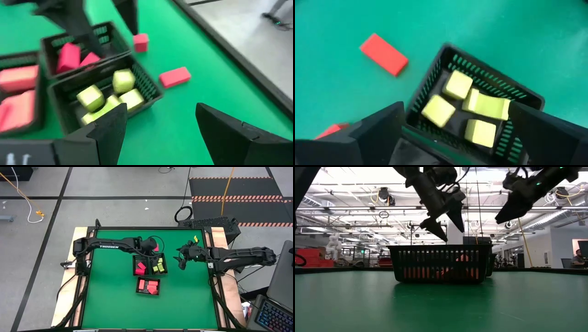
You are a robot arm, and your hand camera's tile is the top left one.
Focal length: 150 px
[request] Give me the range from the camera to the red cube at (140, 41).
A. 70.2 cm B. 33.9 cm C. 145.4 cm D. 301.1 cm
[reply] B
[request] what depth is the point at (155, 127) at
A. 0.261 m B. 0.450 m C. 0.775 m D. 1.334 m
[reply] A
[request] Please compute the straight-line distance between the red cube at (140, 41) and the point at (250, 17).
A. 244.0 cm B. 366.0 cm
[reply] A
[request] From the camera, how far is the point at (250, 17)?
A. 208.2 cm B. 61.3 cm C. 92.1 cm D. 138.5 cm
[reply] A
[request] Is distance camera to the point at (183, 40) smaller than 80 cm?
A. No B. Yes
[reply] B
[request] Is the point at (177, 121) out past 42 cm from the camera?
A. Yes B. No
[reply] B
